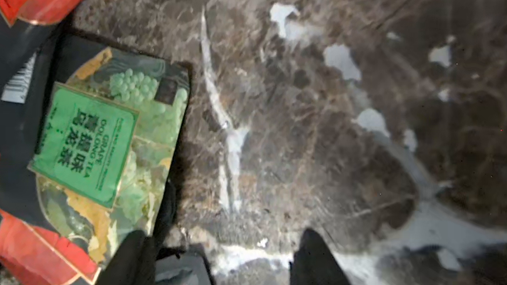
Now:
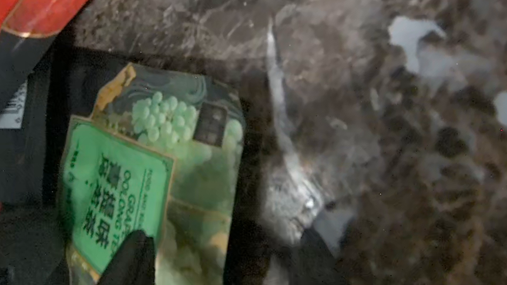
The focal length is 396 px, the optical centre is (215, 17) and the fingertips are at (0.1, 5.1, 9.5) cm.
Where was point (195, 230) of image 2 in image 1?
[150, 157]
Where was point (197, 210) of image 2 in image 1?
[153, 144]
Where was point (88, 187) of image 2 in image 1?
[60, 133]
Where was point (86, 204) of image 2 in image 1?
[59, 145]
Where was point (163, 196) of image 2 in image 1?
[130, 135]
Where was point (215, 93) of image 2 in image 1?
[171, 71]
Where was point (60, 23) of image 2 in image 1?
[60, 15]
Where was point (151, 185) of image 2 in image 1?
[122, 129]
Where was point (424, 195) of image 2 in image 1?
[287, 113]
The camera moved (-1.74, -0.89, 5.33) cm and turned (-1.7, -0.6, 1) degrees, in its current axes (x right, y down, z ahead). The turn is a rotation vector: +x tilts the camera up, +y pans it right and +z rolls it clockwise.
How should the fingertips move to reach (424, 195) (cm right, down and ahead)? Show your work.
In image 1: (287, 113)
Lens distortion: small
With the camera's turn undone = (287, 113) rotated by (1.7, 0.6, -1) degrees = (292, 100)
Parallax in x = 292 - 424 = -132 px
Pixels from centre = 292 - 215 = 77 px
Depth = (focal length × move right - pixels from centre × move ahead) / parallax = (396 × (-1.74) - 77 × 5.33) / (-132) = (-689.04 - 410.41) / (-132) = -1099.45 / (-132) = 8.3 cm
Right of the camera ≈ 4.4 cm
Down from the camera ≈ 3.5 cm
Offset = (right, down, depth) - fingertips = (4.4, 3.5, 8.3) - (0.1, 5.1, 9.5) = (4.3, -1.6, -1.2) cm
Is that point where the fingertips would close? no
